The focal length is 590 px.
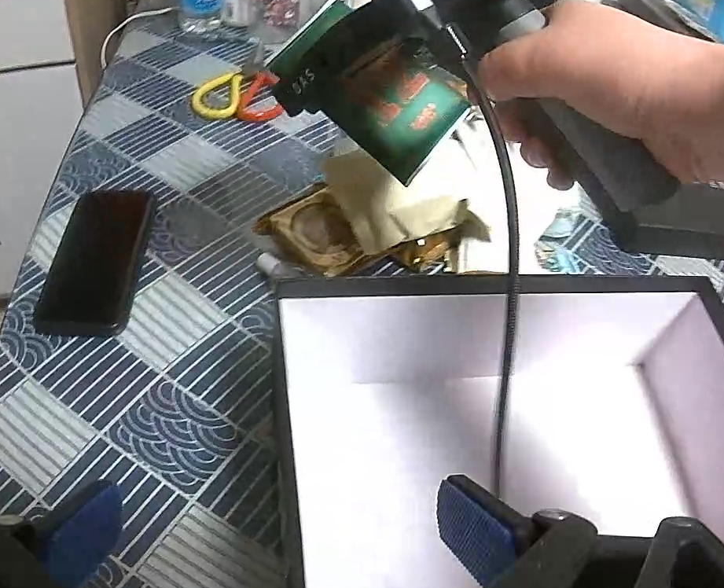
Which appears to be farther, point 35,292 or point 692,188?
point 692,188

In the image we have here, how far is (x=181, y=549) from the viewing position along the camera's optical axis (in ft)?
1.054

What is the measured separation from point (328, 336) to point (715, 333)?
11.06 inches

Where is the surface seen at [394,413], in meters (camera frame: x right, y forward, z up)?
(0.023, 0.400, -0.082)

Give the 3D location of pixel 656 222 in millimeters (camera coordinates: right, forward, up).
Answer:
(301, 543, 76)

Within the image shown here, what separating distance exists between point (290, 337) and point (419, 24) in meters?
0.208

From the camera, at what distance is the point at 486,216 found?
47.0cm

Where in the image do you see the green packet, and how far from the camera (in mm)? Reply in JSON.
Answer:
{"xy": [402, 109], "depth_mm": 351}

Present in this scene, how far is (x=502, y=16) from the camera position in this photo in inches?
8.41

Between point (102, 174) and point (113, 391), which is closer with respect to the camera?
point (113, 391)

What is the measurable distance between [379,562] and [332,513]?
0.043 meters

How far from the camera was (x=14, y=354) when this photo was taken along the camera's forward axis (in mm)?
390

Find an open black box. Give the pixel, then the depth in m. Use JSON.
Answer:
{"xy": [536, 286], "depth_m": 0.358}

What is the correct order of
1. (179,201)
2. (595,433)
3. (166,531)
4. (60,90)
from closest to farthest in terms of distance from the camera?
1. (166,531)
2. (595,433)
3. (179,201)
4. (60,90)

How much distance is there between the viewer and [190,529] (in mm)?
331

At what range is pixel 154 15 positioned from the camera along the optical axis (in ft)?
2.619

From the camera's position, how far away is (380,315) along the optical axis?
0.353 meters

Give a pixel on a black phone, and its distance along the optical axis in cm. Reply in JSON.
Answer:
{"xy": [96, 262], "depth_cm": 44.5}

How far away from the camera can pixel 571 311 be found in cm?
38.0

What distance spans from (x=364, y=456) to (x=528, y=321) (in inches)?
5.55
